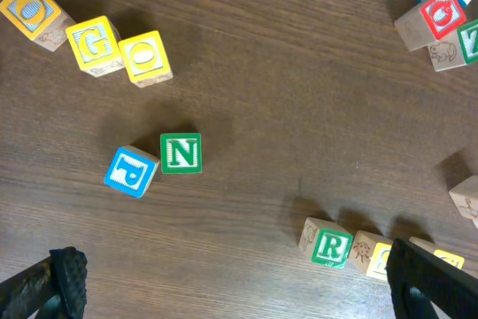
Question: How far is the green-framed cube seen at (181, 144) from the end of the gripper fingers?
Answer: 13 centimeters away.

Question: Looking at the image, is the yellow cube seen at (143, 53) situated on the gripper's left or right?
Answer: I'm going with left.

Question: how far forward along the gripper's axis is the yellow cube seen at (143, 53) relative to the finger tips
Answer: Looks like 15 centimeters.

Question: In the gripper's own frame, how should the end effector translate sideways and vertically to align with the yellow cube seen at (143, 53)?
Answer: Move 6 centimeters to the left and 5 centimeters up.

